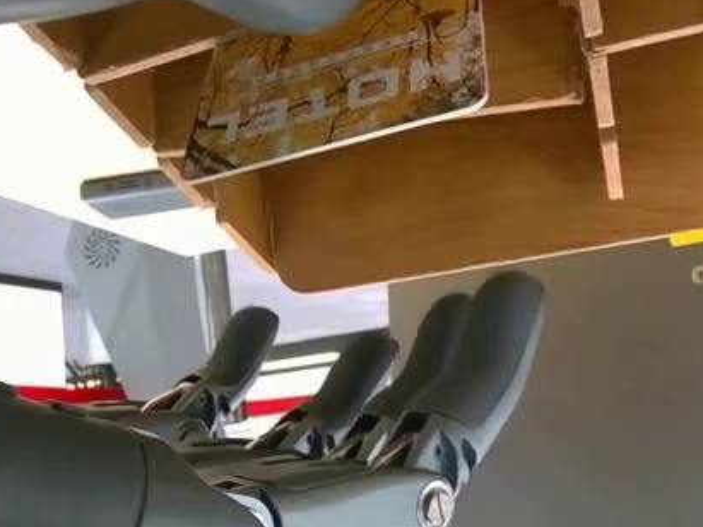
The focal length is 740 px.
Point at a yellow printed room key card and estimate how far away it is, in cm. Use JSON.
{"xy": [329, 89], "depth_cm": 13.4}
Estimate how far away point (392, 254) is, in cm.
21.5
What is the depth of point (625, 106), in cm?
20.2
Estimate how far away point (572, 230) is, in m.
0.200
